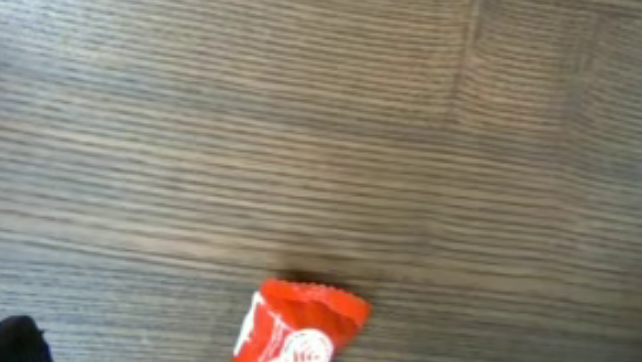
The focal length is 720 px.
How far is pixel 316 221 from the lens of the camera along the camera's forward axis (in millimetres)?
222

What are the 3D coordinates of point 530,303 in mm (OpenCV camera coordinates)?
(68, 39, 230)

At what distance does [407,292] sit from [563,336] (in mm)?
55

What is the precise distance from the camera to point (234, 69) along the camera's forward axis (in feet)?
0.69

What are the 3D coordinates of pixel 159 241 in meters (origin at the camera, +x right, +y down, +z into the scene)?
(-0.047, 0.017, 0.223)

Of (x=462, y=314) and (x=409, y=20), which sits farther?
(x=462, y=314)

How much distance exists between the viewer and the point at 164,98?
8.31 inches

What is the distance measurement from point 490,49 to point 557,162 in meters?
0.04

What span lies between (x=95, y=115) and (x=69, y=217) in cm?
3.1

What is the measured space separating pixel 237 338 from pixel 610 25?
5.88 inches

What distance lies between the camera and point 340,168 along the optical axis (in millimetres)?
217

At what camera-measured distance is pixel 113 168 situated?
0.711ft

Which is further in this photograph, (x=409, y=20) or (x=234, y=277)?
(x=234, y=277)

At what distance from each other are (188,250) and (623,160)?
0.14 meters

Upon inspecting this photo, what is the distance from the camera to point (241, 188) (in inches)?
8.61

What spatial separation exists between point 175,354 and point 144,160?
6.2cm

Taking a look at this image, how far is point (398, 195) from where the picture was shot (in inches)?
8.64

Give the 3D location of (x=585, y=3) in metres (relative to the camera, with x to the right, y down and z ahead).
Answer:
(0.079, -0.053, 0.204)

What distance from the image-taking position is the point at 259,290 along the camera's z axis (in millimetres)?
227

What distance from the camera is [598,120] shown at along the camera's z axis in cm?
21.3

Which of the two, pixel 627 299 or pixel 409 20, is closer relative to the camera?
pixel 409 20
